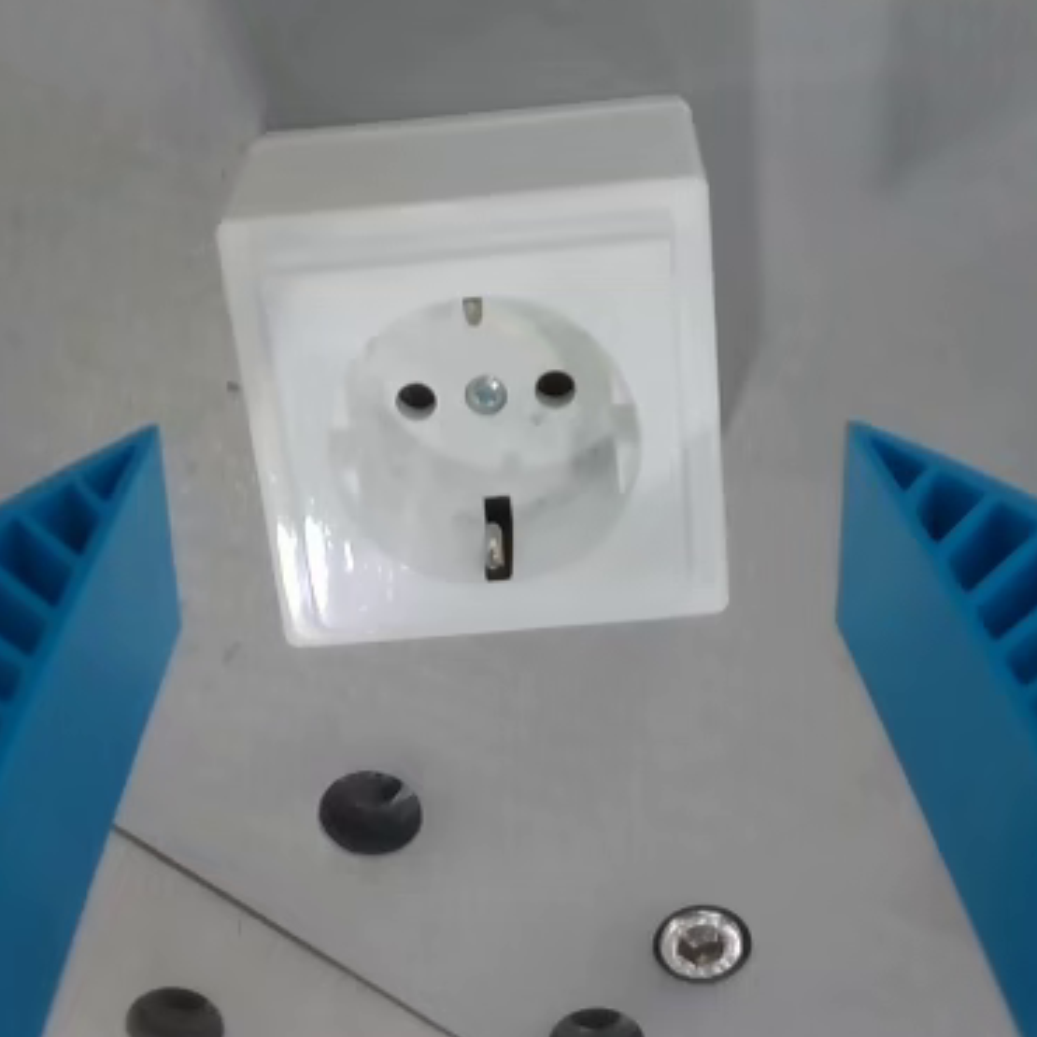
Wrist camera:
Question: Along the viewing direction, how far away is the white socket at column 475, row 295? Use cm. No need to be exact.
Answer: 21

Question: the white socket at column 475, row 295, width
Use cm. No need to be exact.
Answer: 6

